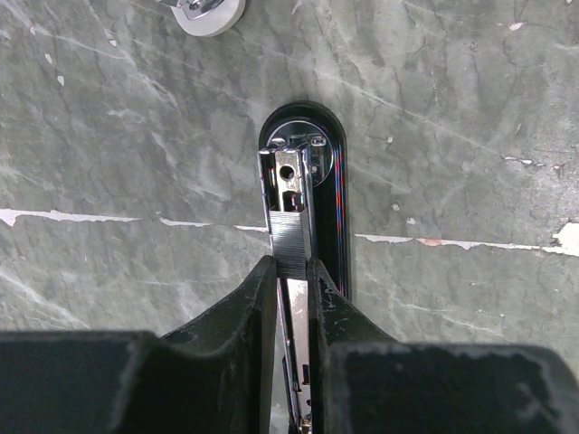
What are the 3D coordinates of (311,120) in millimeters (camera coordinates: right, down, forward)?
(9, -39, 158)

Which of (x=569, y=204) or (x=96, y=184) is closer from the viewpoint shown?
(x=569, y=204)

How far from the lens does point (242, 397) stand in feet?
0.22

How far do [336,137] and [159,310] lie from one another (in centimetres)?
13.9

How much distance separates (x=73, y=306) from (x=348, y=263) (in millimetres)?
171

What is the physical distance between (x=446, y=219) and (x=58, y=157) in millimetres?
194

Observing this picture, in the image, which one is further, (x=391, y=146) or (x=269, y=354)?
(x=391, y=146)

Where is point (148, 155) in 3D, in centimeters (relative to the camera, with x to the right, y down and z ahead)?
(-6.8, -3.0, 19.2)

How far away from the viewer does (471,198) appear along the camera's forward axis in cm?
15.6

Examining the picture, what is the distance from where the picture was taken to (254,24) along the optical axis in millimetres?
159

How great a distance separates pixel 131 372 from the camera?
0.03m

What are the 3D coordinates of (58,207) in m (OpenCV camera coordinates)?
(-0.125, -0.005, 0.218)

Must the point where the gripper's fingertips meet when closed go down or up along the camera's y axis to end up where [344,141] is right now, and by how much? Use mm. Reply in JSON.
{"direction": "up", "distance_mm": 50}

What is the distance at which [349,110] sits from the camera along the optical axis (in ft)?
0.52

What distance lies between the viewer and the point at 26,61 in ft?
0.64

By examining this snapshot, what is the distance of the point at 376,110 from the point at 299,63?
3.7 cm

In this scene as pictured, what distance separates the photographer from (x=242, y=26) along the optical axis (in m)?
0.16

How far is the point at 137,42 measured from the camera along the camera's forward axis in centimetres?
17.6

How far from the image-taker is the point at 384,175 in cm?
16.3

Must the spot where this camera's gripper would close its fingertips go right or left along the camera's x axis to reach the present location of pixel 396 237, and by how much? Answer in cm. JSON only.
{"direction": "right", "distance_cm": 4.5}

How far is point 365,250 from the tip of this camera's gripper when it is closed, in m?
0.04

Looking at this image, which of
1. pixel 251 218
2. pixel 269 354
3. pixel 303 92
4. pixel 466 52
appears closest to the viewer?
pixel 269 354

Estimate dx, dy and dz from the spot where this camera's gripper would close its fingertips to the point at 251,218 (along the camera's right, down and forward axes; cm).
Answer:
(-2.0, -1.8, 3.8)

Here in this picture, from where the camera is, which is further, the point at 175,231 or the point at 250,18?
the point at 175,231

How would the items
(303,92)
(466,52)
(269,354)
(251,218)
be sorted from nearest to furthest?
1. (269,354)
2. (466,52)
3. (303,92)
4. (251,218)

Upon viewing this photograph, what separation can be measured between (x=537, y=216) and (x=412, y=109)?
0.218 feet

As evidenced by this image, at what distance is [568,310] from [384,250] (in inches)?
3.23
